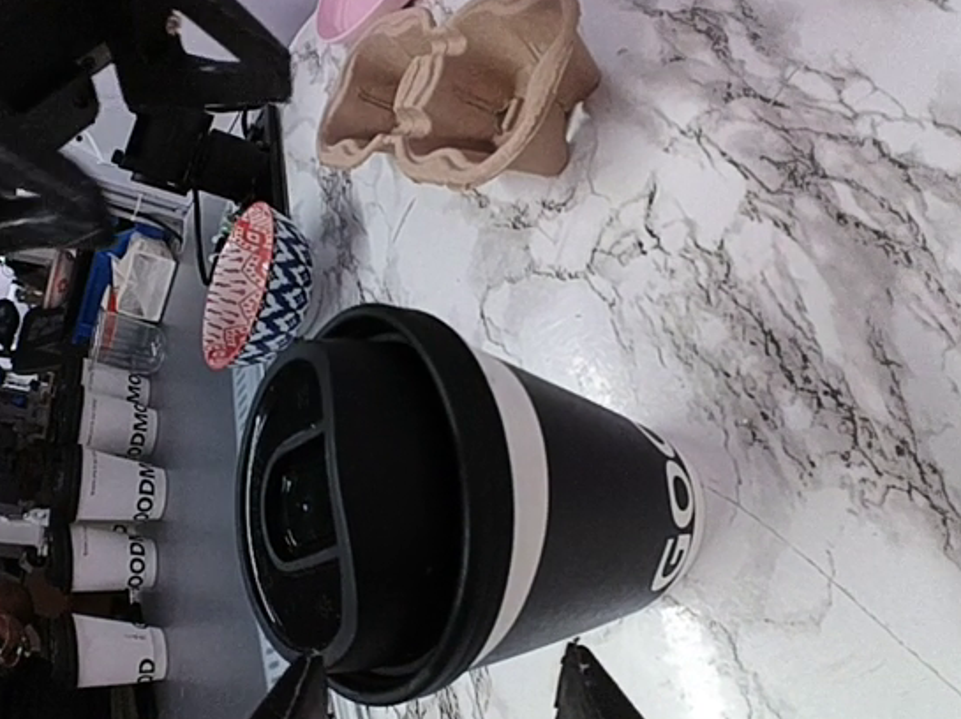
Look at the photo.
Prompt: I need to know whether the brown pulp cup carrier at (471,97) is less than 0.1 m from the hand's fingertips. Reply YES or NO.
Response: NO.

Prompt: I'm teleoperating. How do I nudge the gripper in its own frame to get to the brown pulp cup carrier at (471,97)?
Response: Right 0.019 m, up 0.088 m and forward 0.256 m.

